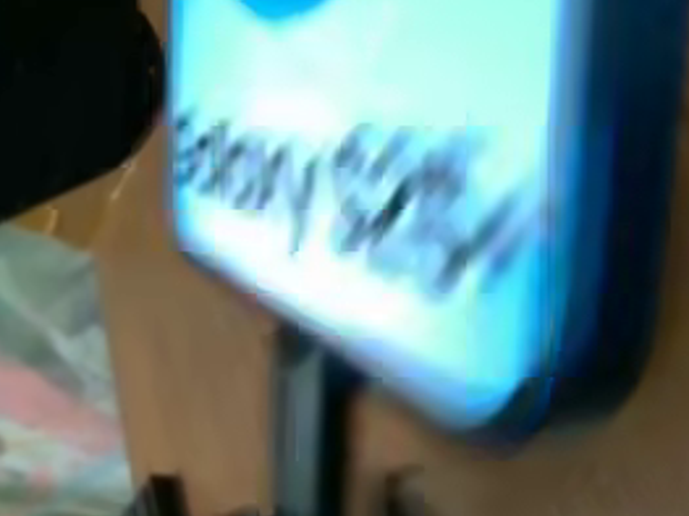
Query: Which of the two, the surface at (247, 446) or the surface at (323, 297), is further from the camera?
Result: surface at (247, 446)
Query: How far does the surface at (108, 305) lie from the point of view of this shot, in mm? No need to be exact. Just the number.
Result: 781
Query: I'd like the distance from the camera to the surface at (134, 402). Answer in mm. No need to be exact. Just the number.
Result: 685
Query: Pick the farther one: the surface at (485, 472) or the surface at (268, 226).
Result: surface at (485, 472)
